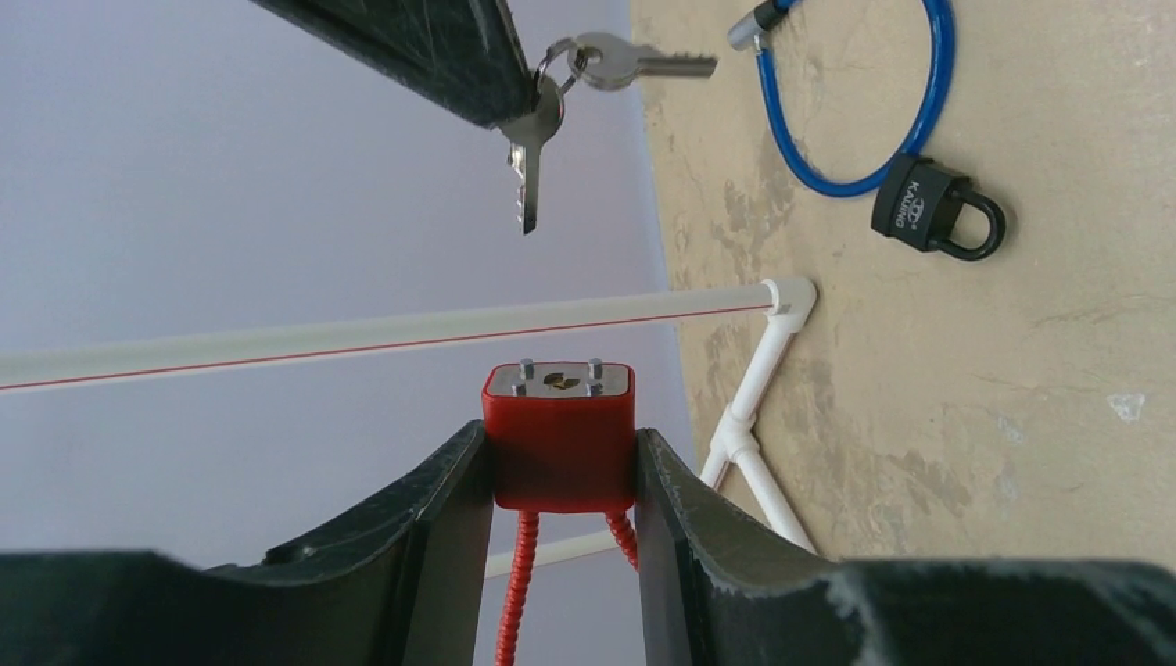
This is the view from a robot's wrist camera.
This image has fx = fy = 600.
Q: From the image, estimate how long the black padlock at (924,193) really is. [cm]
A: Around 8.7cm long.
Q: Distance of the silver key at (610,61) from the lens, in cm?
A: Maybe 12.1cm.
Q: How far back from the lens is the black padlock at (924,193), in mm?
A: Around 388mm.
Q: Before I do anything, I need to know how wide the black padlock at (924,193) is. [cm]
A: Around 5.1cm across.
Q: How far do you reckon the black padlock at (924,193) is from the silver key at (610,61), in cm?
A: Around 34.2cm.
